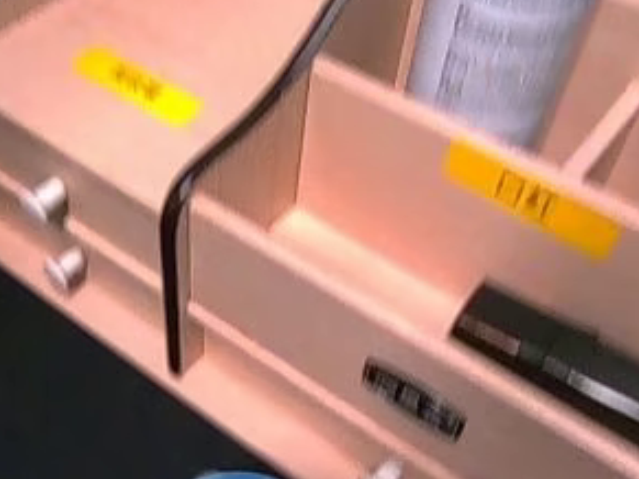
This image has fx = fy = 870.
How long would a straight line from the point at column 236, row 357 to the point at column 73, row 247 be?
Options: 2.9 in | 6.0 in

2.9 in

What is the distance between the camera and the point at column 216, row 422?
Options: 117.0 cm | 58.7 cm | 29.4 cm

29.4 cm

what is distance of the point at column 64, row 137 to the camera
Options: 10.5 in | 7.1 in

10.5 in

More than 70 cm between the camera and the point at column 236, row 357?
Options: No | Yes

No

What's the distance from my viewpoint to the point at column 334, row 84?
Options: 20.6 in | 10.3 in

10.3 in

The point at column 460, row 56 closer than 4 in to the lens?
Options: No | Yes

No

